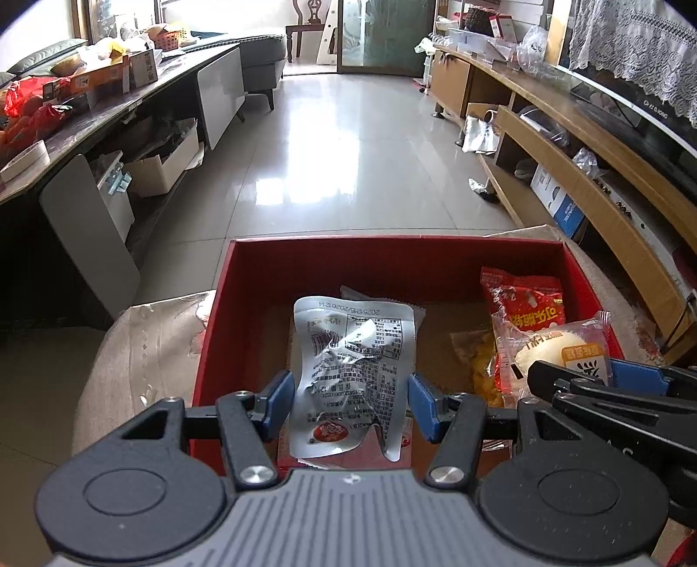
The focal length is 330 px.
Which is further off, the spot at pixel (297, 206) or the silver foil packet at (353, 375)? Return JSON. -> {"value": "spot at pixel (297, 206)"}
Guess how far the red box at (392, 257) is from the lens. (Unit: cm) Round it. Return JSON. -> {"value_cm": 24}
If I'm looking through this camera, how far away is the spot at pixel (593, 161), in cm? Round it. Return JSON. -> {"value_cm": 42}
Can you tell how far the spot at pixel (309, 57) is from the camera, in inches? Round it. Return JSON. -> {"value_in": 98}
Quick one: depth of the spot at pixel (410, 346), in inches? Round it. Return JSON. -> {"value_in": 6}
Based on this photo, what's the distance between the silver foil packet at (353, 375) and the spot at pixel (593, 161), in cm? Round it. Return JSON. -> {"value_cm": 59}
